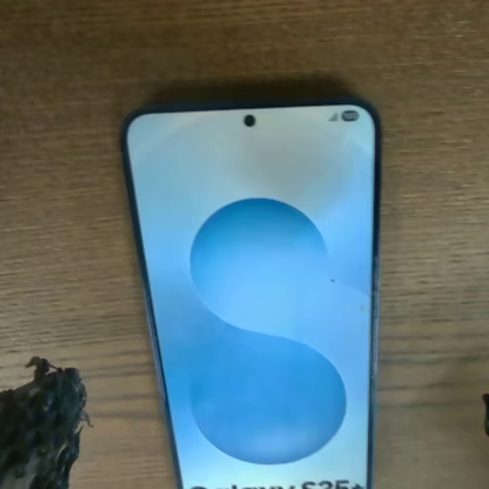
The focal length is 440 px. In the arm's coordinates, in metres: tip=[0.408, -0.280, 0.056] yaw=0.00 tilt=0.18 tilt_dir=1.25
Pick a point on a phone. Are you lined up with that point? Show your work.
Phone: pixel (254, 177)
Going straight down, the gripper lands at: (283, 302)
Offset right in the image ≈ -0.008 m
Offset up in the image ≈ 0.041 m
Image right, in the arm's axes = (cos(yaw), sin(yaw)) = (cos(0.00), sin(0.00)) = (1.000, 0.000)
Image up, in the arm's axes = (-sin(yaw), cos(yaw)) = (0.000, 1.000)
Move = offset right · image right + offset up · image up = -0.008 · (1.000, 0.000) + 0.041 · (0.000, 1.000) = (-0.008, 0.041) m
Target = tip + move = (0.408, -0.280) + (-0.008, 0.041) = (0.400, -0.239) m
Length of the move = √((-0.008)² + 0.041²) = 0.042 m
Lined up (within 0.02 m)? 0.042 ≥ 0.02, so no
